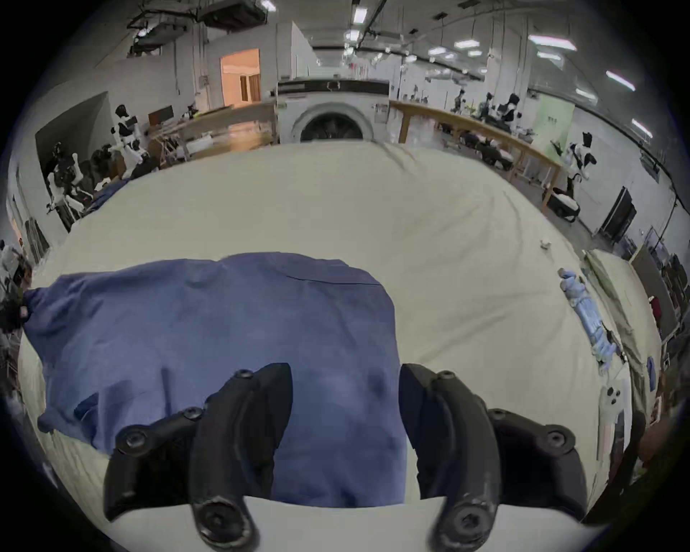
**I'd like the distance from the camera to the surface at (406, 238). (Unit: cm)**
Approximately 26.8 cm.

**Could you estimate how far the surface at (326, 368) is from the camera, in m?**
Its depth is about 0.147 m.

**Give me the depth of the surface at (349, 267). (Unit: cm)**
It's roughly 19.3 cm from the lens.

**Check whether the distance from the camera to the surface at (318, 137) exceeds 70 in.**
No.

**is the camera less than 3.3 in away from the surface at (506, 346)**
No.

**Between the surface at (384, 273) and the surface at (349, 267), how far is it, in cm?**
~5.2 cm

